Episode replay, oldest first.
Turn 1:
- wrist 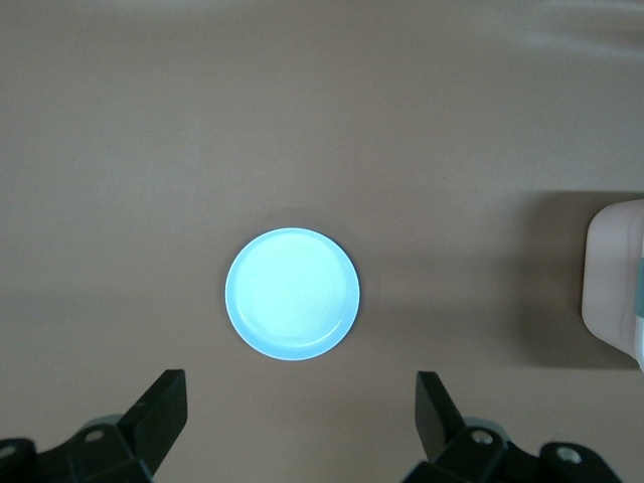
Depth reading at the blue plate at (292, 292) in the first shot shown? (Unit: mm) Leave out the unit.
551
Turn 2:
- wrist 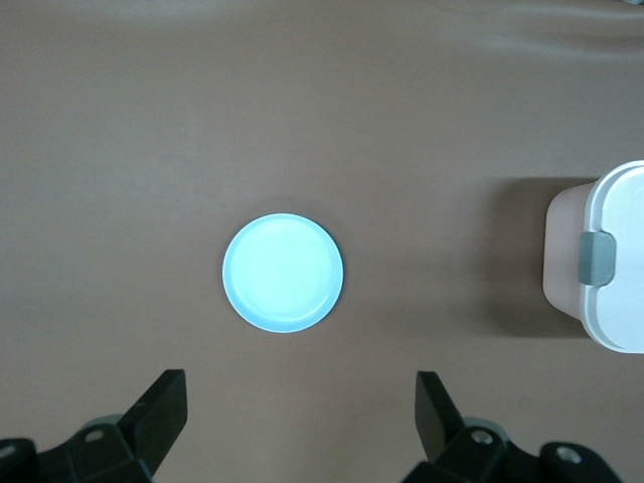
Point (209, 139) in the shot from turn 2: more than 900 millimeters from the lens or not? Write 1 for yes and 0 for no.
0
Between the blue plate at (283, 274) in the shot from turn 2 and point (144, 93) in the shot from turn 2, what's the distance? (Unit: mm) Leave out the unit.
351
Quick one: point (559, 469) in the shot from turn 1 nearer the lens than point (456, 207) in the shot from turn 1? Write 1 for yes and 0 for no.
1
